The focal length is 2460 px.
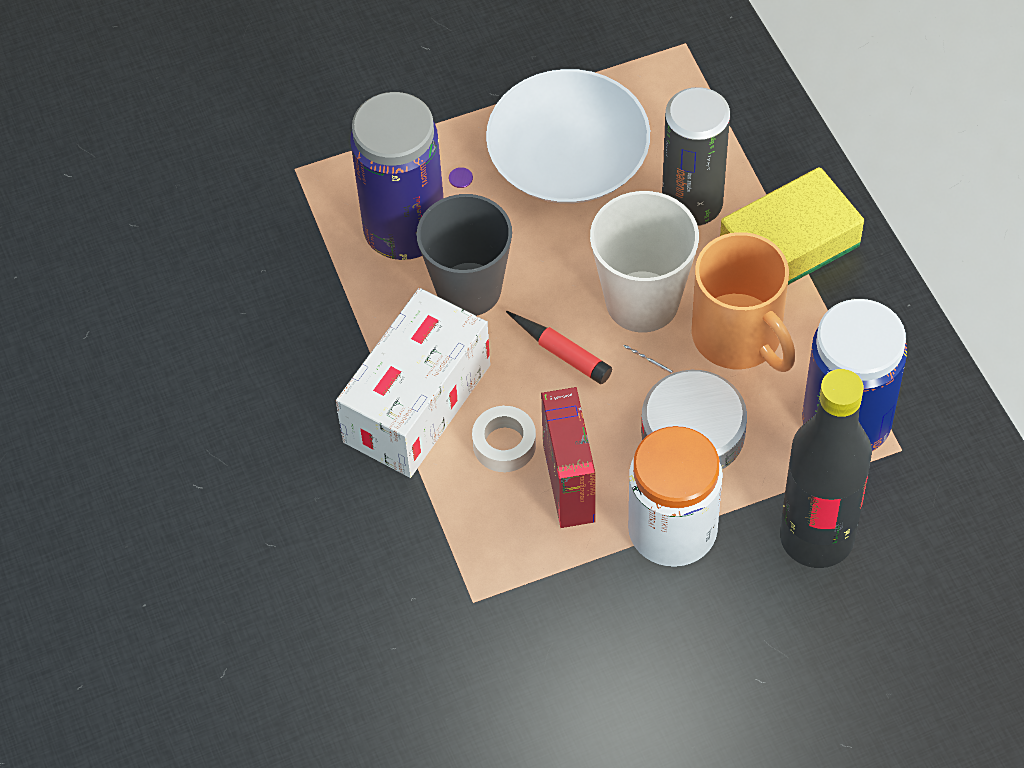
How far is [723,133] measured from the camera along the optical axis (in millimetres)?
2013

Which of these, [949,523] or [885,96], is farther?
[885,96]

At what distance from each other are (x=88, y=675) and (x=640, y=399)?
1.637 feet

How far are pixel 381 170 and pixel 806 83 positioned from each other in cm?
115.4

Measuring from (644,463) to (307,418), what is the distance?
0.315 metres

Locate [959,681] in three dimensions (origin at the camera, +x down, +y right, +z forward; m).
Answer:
(0.229, 0.345, 1.894)

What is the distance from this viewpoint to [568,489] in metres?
1.916

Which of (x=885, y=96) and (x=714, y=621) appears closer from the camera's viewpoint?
(x=714, y=621)

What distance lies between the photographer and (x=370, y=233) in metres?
2.087

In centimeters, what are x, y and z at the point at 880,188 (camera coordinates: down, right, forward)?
(-23.4, 44.1, 294.5)

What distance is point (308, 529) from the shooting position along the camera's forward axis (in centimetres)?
197.8

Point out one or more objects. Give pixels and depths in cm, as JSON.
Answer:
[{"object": "mug", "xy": [741, 283], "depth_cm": 206.1}, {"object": "jar", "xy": [395, 170], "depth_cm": 199.1}]

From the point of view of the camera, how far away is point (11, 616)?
1946 mm

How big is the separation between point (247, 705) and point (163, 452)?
0.239 metres

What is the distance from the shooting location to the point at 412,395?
195.7 centimetres

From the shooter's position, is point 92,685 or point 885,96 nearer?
point 92,685

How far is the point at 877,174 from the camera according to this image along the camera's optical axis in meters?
2.955

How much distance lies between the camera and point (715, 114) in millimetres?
2011
